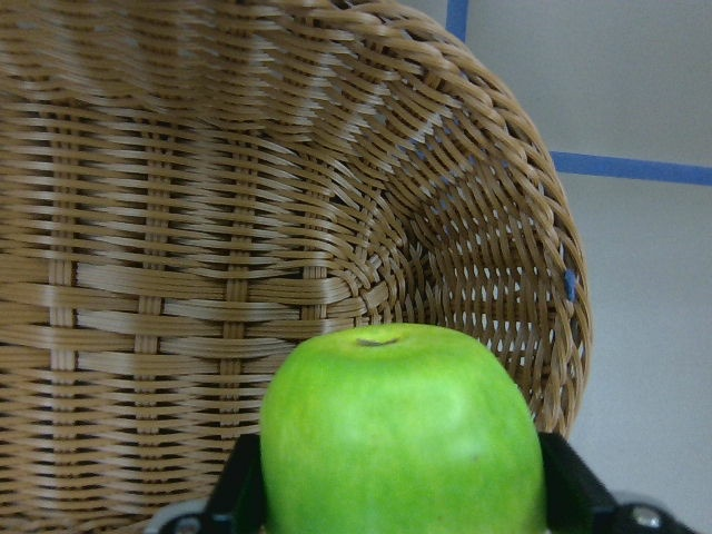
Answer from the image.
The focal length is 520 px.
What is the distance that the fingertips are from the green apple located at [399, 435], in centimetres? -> 4 centimetres
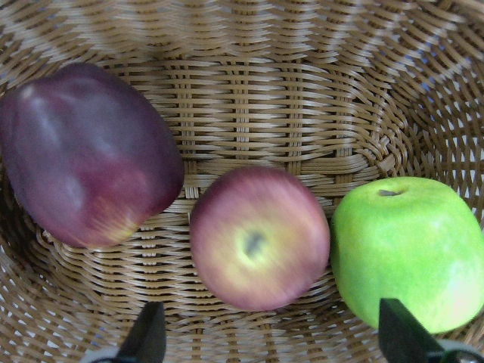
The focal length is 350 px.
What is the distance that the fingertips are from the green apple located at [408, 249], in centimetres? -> 7 centimetres
